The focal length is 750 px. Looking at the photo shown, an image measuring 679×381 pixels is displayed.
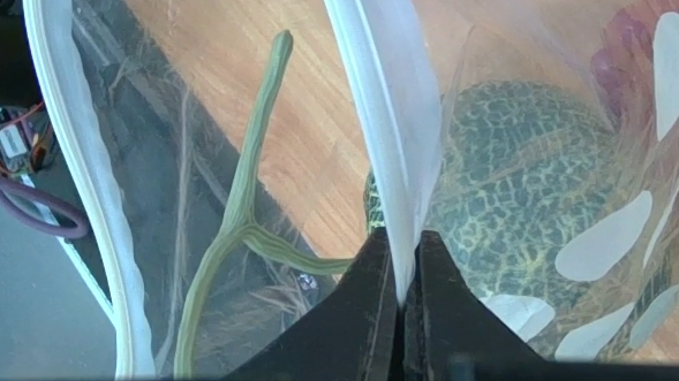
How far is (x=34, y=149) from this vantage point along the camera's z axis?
548 millimetres

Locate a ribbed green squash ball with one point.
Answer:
(523, 180)

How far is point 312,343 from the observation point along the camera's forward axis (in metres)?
0.09

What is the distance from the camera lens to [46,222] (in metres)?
0.55

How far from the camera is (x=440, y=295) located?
0.11 metres

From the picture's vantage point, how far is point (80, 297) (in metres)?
0.55

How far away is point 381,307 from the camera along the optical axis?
0.335 feet

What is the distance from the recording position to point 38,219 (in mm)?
561

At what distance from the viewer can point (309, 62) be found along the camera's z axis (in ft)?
1.37

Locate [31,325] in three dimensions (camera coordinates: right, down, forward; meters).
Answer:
(-0.230, 0.101, 0.586)
